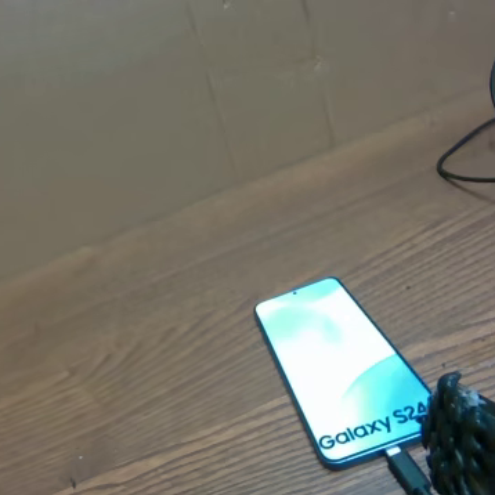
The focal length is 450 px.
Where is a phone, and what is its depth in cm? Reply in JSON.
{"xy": [361, 394], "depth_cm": 27.5}
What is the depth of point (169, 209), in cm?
63.3
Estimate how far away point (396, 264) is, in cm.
37.9
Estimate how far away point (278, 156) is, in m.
0.632
